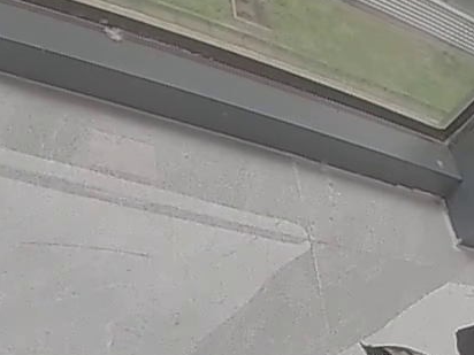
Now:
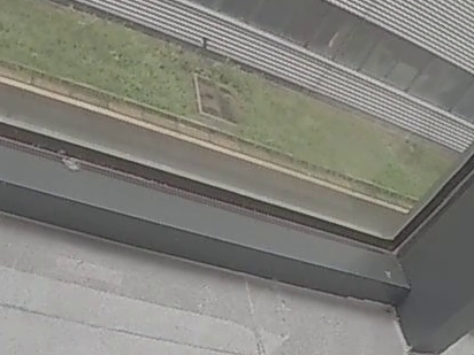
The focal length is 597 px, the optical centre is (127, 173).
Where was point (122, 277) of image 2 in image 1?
[166, 152]
